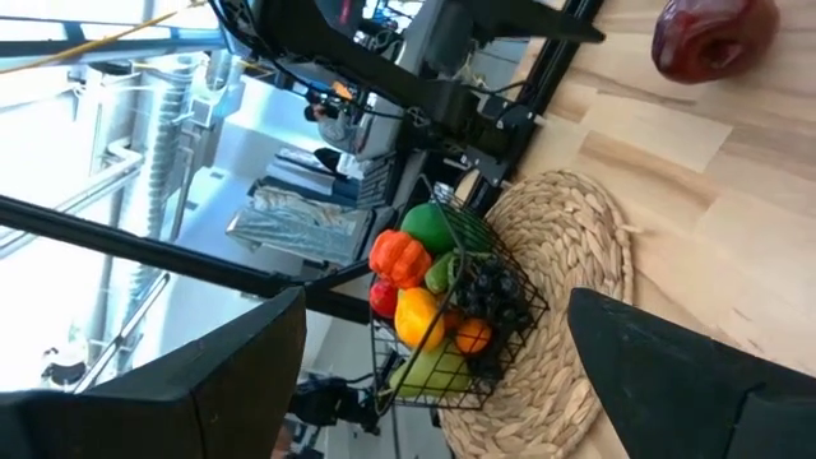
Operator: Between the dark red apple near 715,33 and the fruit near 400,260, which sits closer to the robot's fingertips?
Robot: The dark red apple.
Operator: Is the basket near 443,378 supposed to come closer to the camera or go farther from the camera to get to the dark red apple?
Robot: Closer.
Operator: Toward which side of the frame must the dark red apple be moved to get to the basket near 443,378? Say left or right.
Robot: Left.
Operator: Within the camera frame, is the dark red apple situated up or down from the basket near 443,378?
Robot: Up.
